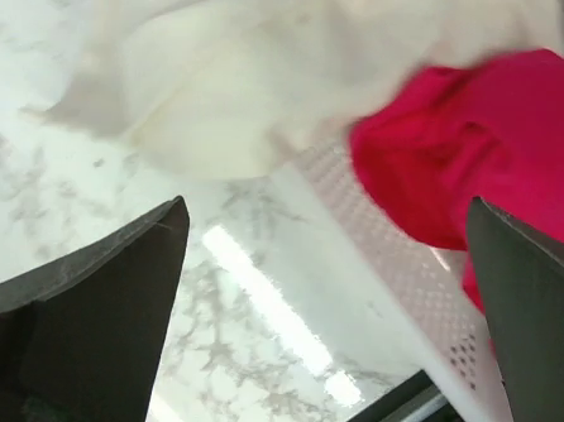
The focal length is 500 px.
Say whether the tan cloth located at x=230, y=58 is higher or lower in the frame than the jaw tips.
higher
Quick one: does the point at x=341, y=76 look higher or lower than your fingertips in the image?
higher
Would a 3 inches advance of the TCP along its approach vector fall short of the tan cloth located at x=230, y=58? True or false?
true
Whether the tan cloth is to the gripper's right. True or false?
false
